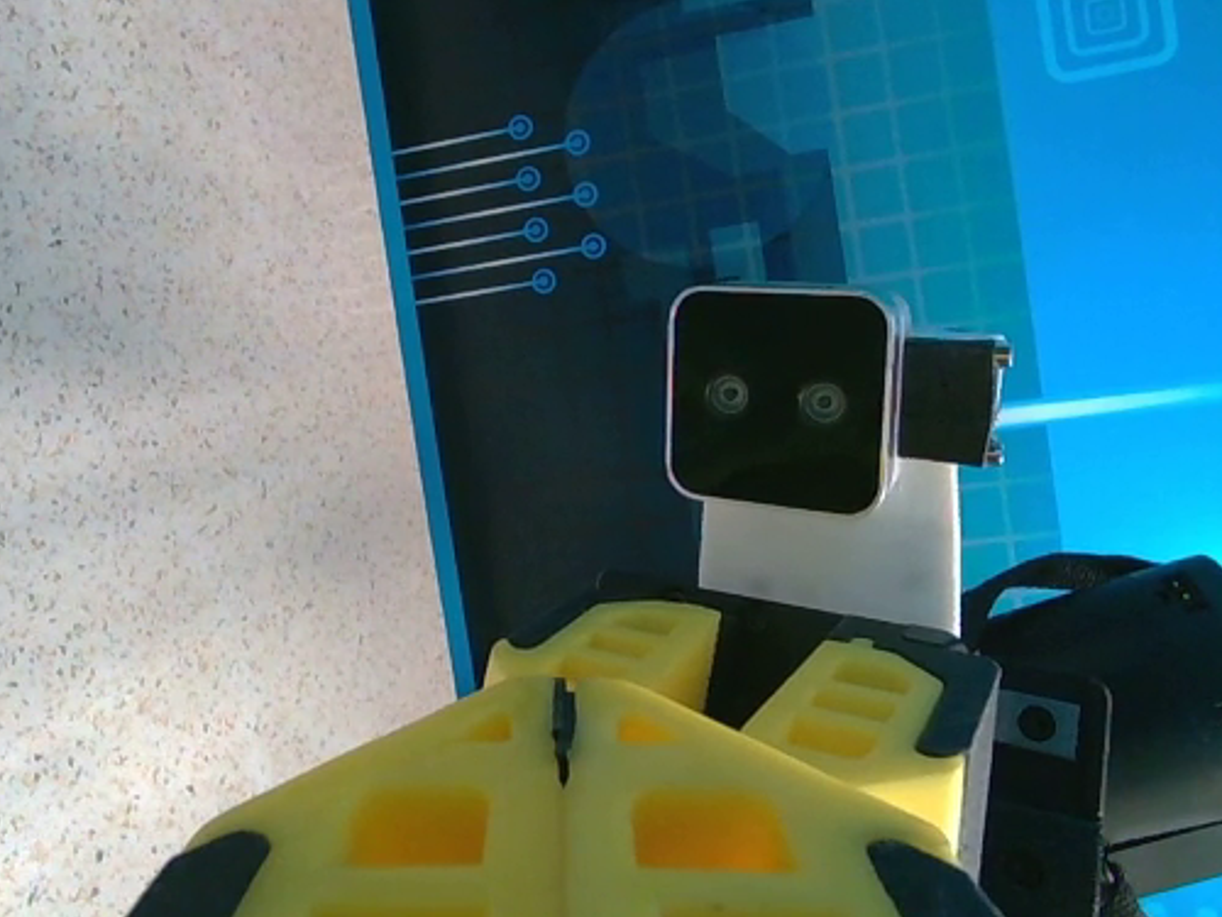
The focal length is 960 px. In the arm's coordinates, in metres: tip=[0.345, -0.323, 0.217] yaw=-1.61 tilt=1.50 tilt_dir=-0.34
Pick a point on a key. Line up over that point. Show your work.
Key: pixel (560, 715)
Where the gripper would land: left of the image
Error right in the image ≈ -0.013 m (measured parallel to the ground, though from here the point appears right of the landing spot)
Error up in the image ≈ -0.005 m
Image right, in the arm's axes = (cos(yaw), sin(yaw)) = (cos(-1.61), sin(-1.61)) = (-0.039, -0.999)
Image up, in the arm's axes = (-sin(yaw), cos(yaw)) = (0.999, -0.039)
Move = error right × image right + error up × image up = -0.013 × (-0.039, -0.999) + (-0.005) × (0.999, -0.039) = (-0.004, 0.013) m
New position = tip + move = (0.345, -0.323) + (-0.004, 0.013) = (0.341, -0.310) m
Length of the move = √((-0.004)² + 0.013²) = 0.014 m
Lined up before the move (within 0.02 m)? 0.014 < 0.02, so yes
